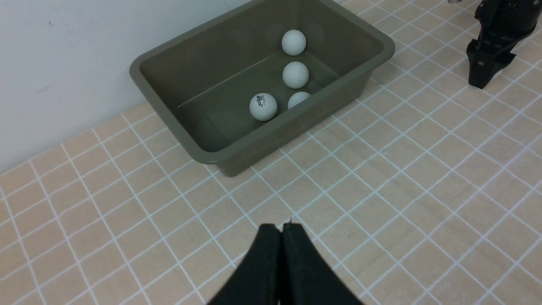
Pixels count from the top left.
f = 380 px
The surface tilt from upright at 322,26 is 10 degrees.
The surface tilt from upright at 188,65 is 8 degrees.
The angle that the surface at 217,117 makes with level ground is 1 degree.
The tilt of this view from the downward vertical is 38 degrees.
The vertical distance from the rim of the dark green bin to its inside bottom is 0.092 meters.
